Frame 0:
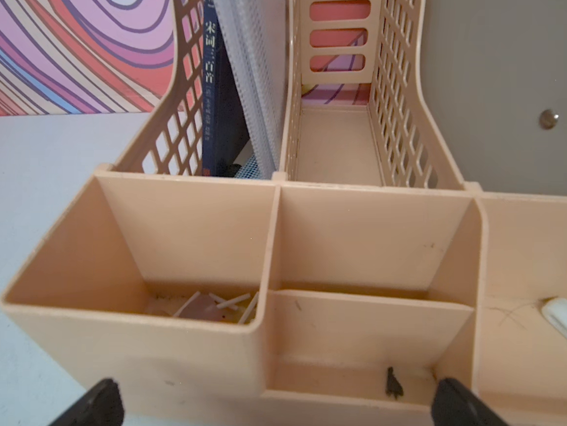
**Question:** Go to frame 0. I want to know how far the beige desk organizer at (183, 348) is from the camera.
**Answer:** about 10.6 centimetres

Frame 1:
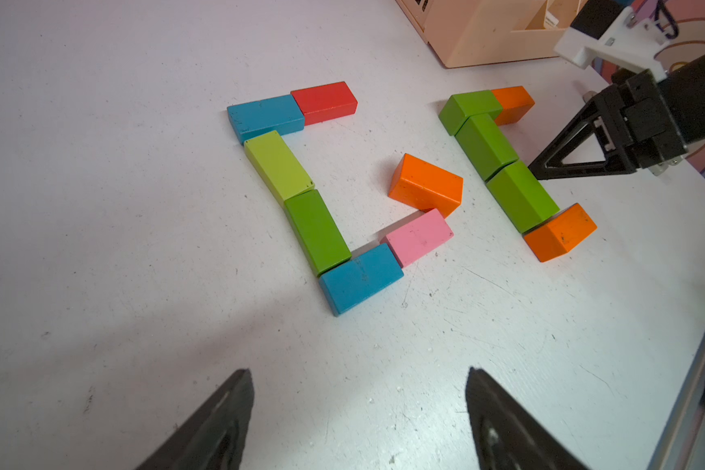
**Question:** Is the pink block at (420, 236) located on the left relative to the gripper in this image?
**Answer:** no

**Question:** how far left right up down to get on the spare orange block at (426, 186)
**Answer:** right: 6.0 centimetres / up: 1.4 centimetres

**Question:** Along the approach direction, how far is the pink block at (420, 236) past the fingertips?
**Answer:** about 14.1 centimetres

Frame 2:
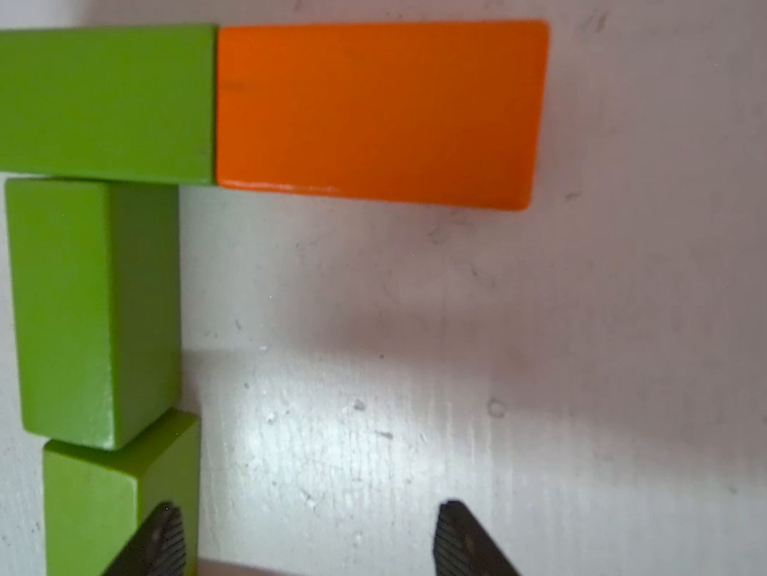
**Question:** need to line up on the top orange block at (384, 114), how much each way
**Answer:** right: 1.2 centimetres / up: 6.9 centimetres

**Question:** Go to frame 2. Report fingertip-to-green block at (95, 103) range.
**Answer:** about 9.4 centimetres

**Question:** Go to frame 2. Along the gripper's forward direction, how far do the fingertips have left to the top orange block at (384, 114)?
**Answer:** about 2.9 centimetres

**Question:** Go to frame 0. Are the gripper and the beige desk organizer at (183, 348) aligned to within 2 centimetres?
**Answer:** no

